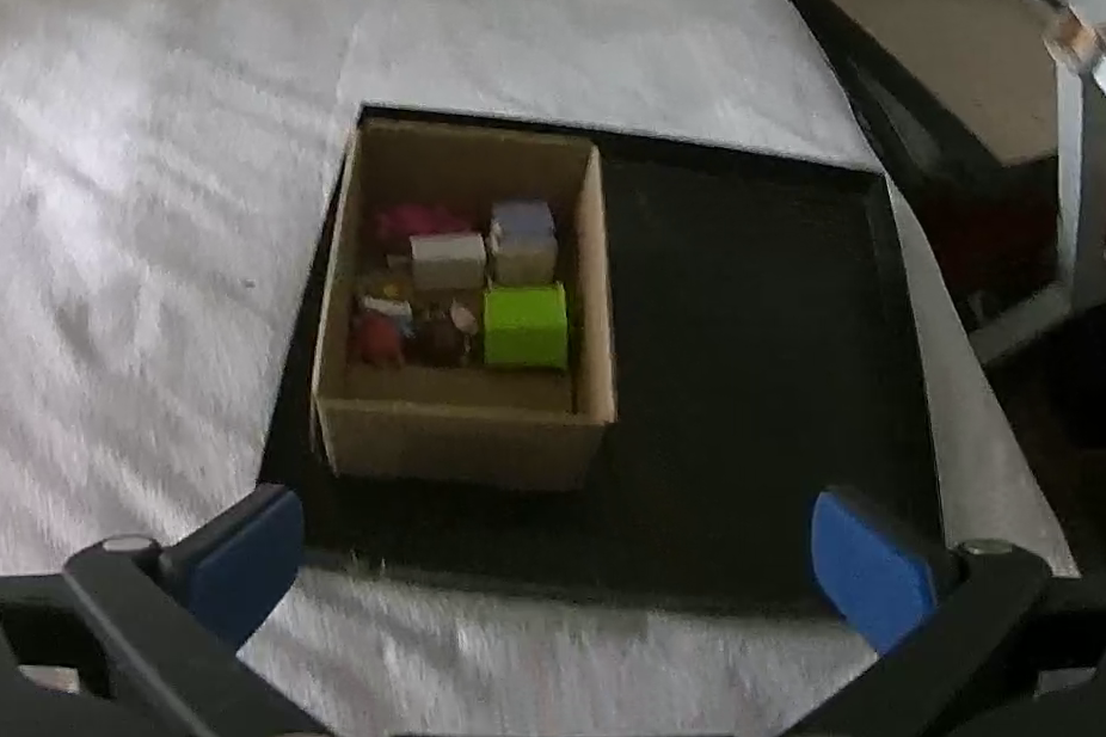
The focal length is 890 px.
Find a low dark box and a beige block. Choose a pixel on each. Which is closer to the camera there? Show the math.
Low dark box: at (942, 49), depth ≈ 87.5 cm
Beige block: at (449, 260), depth ≈ 53.7 cm
Compare the depths: 53.7 < 87.5
Closer to the camera: beige block
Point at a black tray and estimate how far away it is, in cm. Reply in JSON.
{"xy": [751, 300], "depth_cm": 59.7}
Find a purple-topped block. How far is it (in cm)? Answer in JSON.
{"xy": [521, 240], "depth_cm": 54.4}
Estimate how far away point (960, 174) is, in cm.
73.3
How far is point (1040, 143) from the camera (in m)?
0.76
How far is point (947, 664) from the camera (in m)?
0.07
